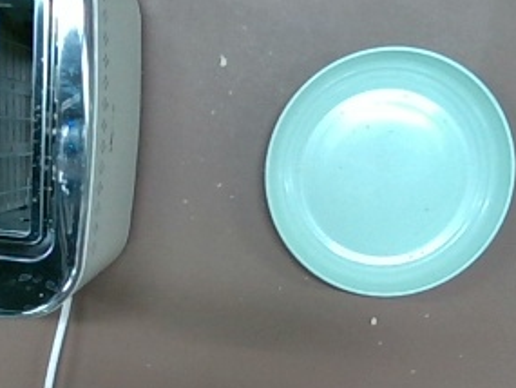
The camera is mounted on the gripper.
the pale mint-green plate width, estimated: 8 inches
the pale mint-green plate depth from viewpoint: 23 inches
